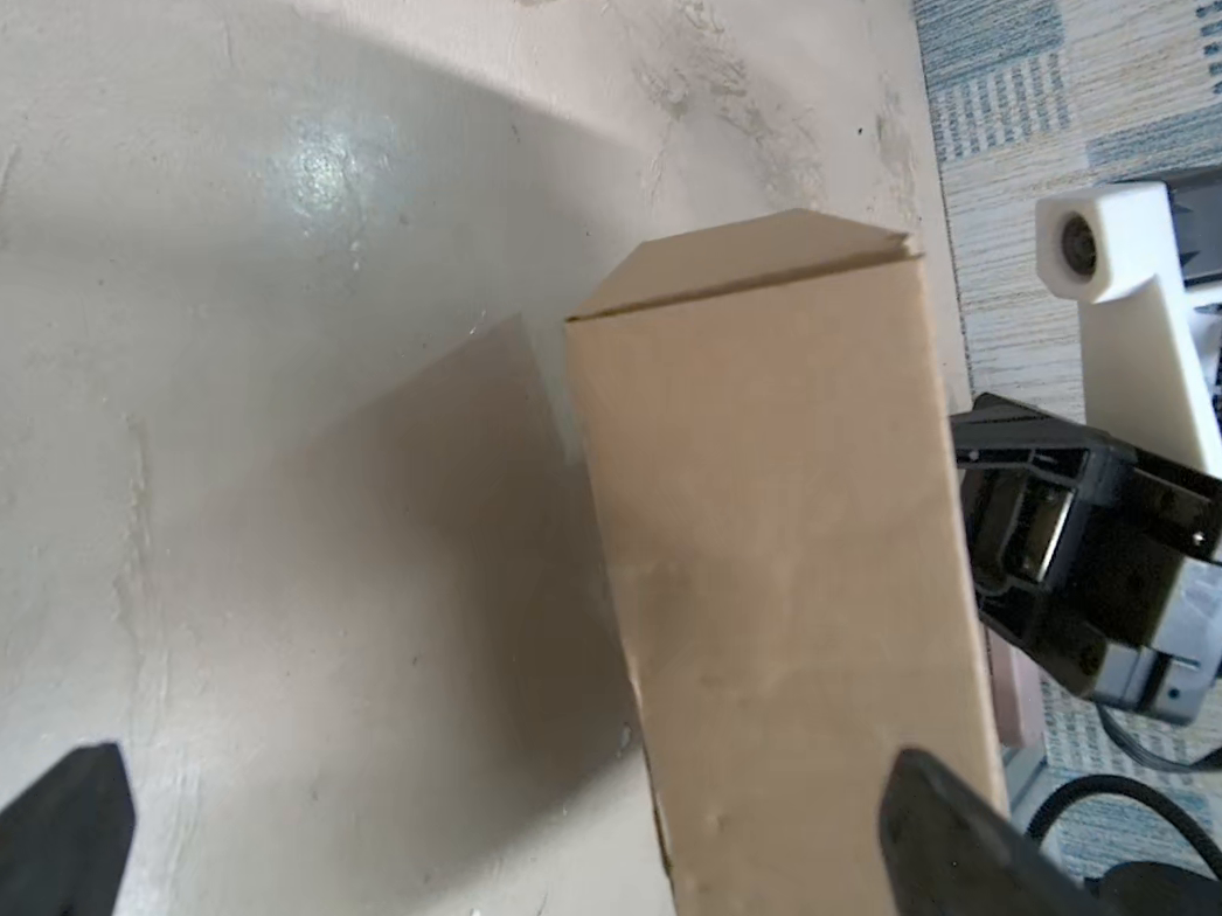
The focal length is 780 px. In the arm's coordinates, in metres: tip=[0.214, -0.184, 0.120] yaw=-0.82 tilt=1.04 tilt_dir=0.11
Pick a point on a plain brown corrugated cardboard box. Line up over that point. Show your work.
Plain brown corrugated cardboard box: at (750, 349)
Where the gripper would land: (151, 709)
Gap right in the picture ≈ 0.035 m
Gap up in the picture ≈ 0.056 m
Picture right, in the arm's axes = (cos(yaw), sin(yaw)) = (cos(-0.82), sin(-0.82)) = (0.682, -0.731)
Picture up, in the arm's axes = (-sin(yaw), cos(yaw)) = (0.731, 0.682)
Move = gap right × picture right + gap up × picture up = 0.035 × (0.682, -0.731) + 0.056 × (0.731, 0.682) = (0.065, 0.013) m
New position = tip + move = (0.214, -0.184) + (0.065, 0.013) = (0.279, -0.171) m
Distance to move = √(0.065² + 0.013²) = 0.066 m
Lined up already (within 0.02 m)? 0.066 ≥ 0.02, so no
